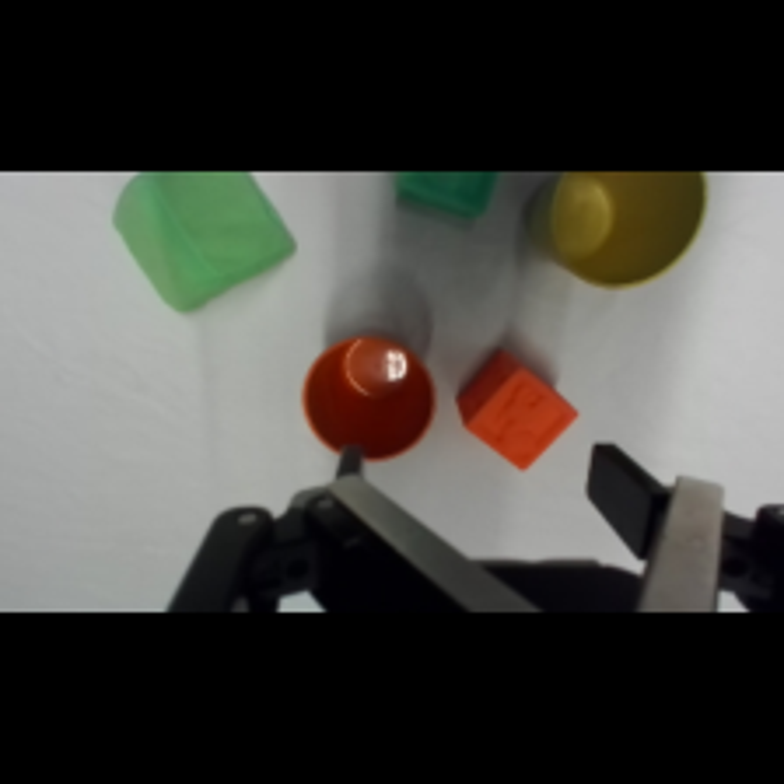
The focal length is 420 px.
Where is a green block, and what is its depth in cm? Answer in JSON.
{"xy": [201, 232], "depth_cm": 26.5}
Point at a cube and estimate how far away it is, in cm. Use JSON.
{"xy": [516, 407], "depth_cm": 28.6}
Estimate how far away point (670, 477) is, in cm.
35.4
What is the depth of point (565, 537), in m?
0.375
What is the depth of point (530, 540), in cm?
37.6
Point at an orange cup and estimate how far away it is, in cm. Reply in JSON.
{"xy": [369, 397], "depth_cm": 33.5}
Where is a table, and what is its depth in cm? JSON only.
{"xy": [106, 456], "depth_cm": 36.0}
